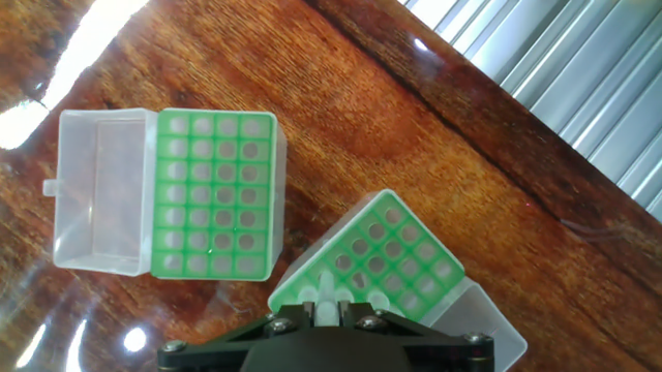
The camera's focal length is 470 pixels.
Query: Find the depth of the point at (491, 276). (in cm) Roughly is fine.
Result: 48 centimetres
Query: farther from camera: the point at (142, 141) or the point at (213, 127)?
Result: the point at (142, 141)
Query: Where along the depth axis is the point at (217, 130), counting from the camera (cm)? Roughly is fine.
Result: 34 centimetres
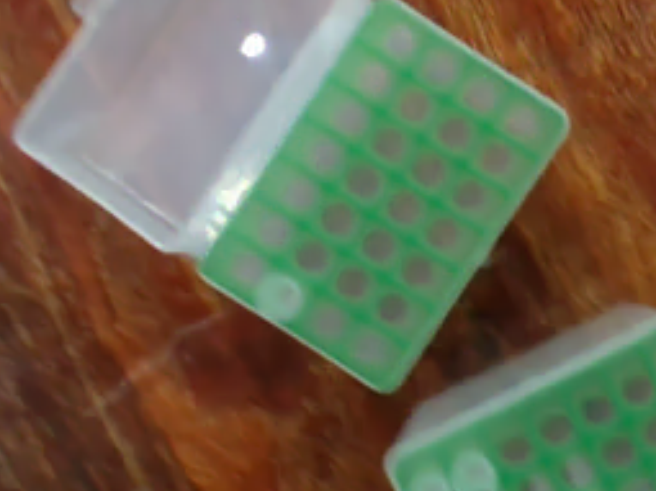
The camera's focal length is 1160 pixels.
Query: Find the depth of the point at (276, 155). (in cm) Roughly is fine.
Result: 43 centimetres
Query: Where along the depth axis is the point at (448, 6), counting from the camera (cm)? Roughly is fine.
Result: 55 centimetres
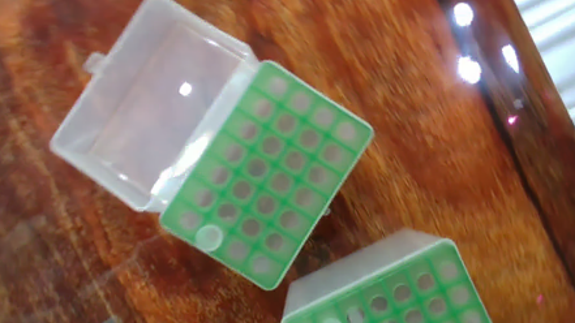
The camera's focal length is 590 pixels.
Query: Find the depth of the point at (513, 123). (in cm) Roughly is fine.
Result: 51 centimetres
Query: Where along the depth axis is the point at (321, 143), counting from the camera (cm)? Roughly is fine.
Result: 38 centimetres
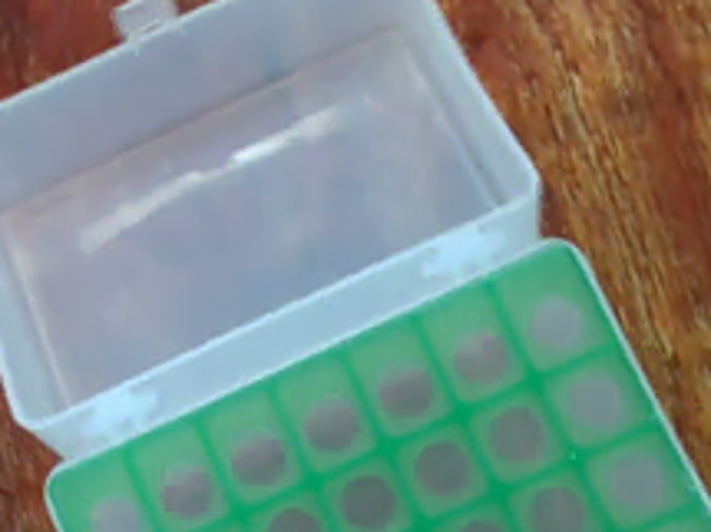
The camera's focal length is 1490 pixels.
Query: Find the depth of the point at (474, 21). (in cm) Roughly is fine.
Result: 46 centimetres
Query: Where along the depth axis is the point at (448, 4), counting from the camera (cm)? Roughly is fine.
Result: 46 centimetres
